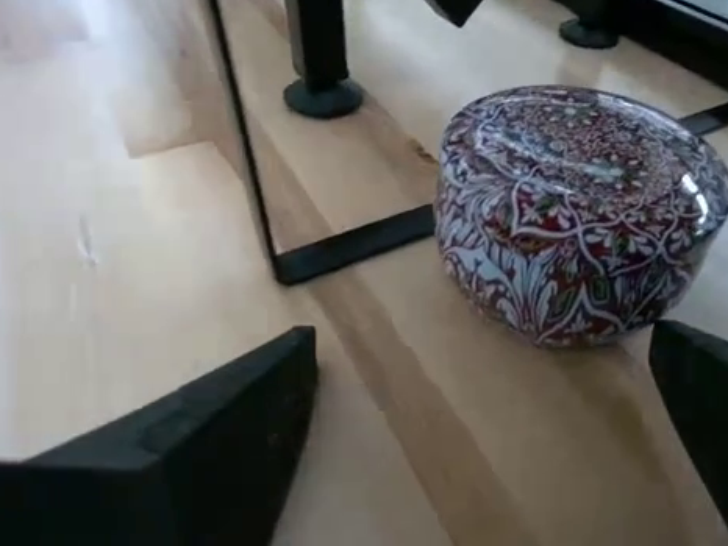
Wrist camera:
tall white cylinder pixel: no tall white cylinder in view
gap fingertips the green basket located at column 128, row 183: can't see any green basket
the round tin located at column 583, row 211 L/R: right
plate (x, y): not visible
